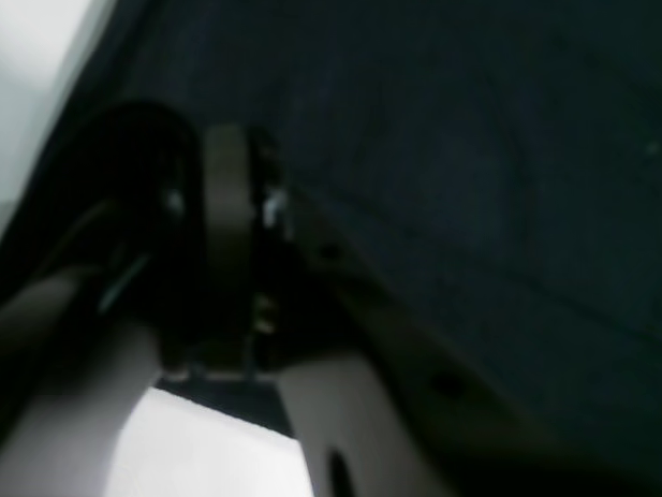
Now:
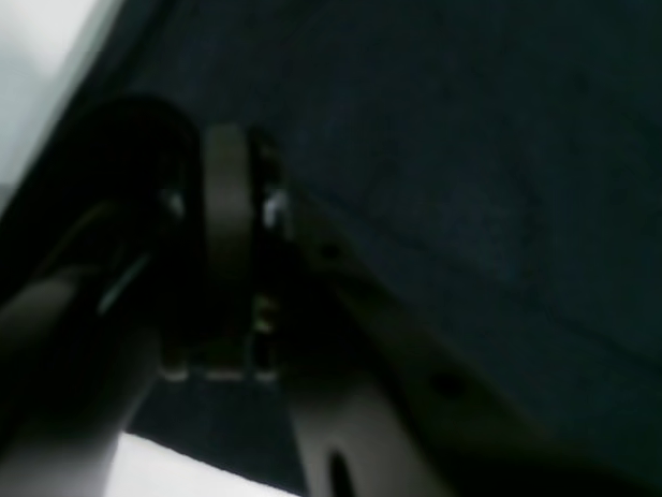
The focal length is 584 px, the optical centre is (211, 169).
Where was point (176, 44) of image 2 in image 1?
[174, 27]
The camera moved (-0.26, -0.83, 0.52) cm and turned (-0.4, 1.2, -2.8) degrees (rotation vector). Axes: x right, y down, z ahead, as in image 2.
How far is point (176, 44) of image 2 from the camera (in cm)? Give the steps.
Same point in image 1: (174, 27)
Lens distortion: small
With the camera's turn undone = (174, 27) rotated by (0.4, -1.2, 2.8) degrees = (169, 21)
Parallax in y = 21 - 44 = -23 px
Pixels from centre = 21 - 169 = -148 px
Depth = (focal length * move down - pixels from centre * move ahead) / parallax = (584 * (-0.83) - (-148) * 0.52) / (-23) = (-484.72 - (-76.96)) / (-23) = -407.76 / (-23) = 17.7 cm
